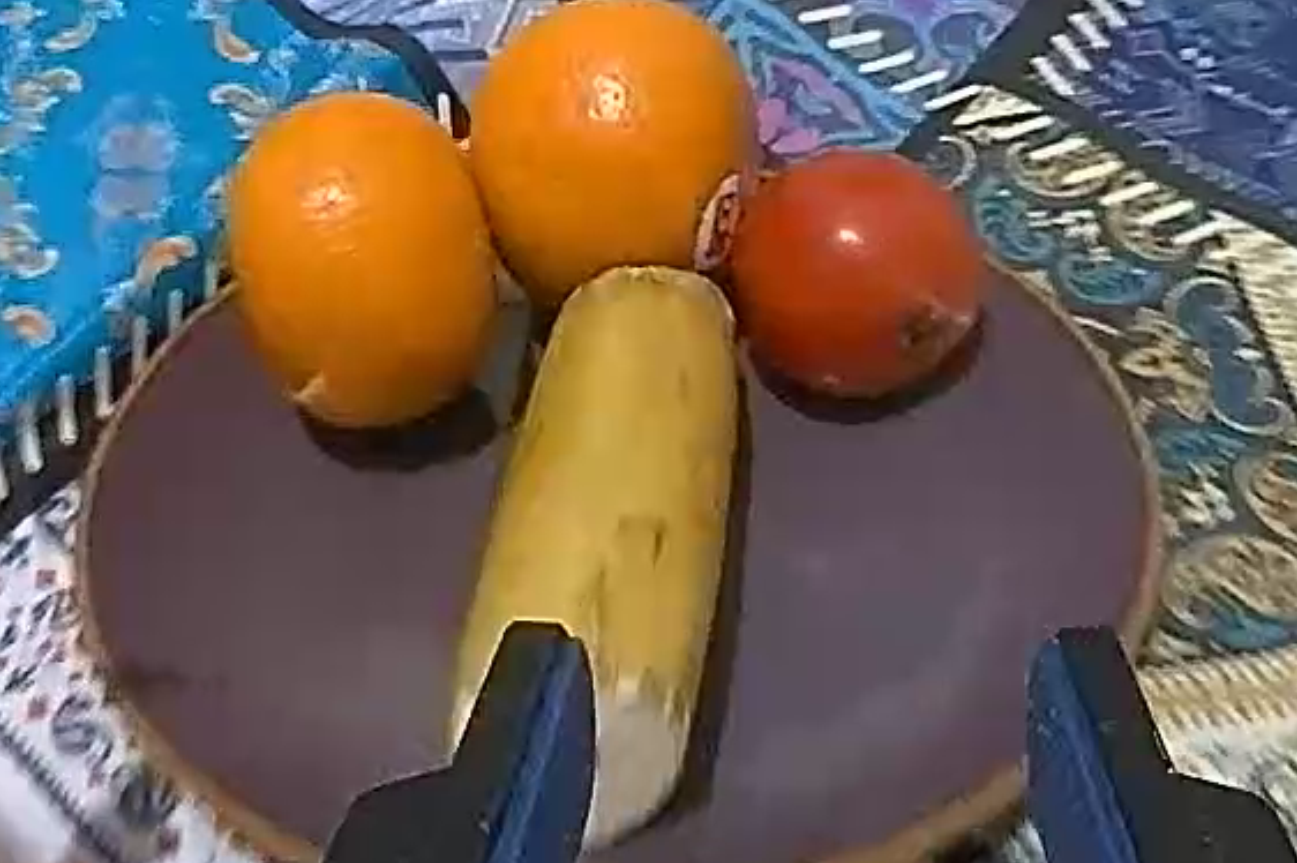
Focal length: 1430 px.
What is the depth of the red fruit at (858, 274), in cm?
27.3
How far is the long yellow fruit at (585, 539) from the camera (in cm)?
22.4
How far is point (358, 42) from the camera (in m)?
0.325
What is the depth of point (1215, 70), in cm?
35.7
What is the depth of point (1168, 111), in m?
0.349
